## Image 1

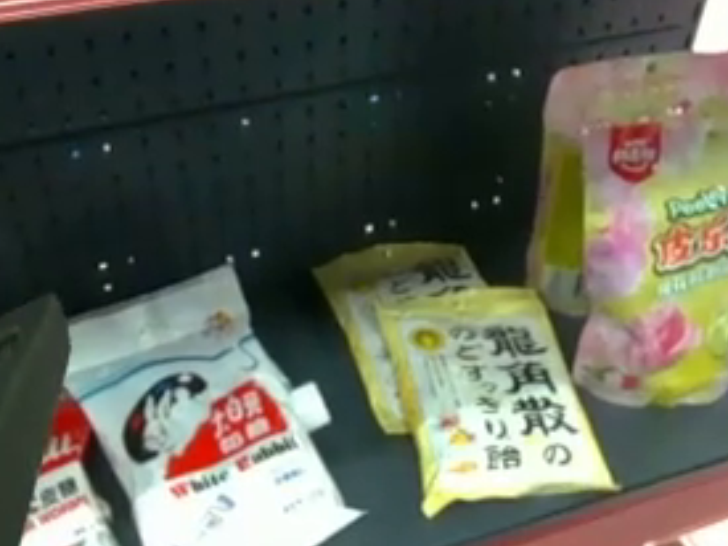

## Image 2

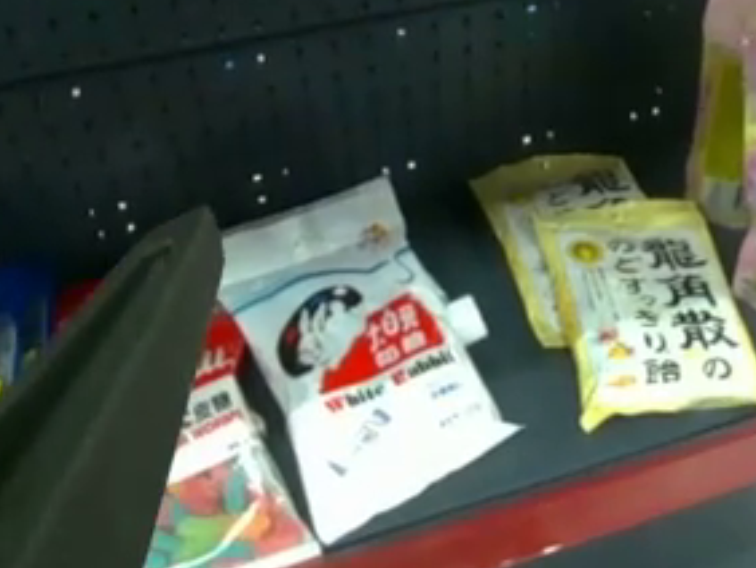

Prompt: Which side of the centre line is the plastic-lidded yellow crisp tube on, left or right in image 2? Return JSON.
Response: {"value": "right"}

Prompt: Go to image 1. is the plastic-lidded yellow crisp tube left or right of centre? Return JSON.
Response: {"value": "right"}

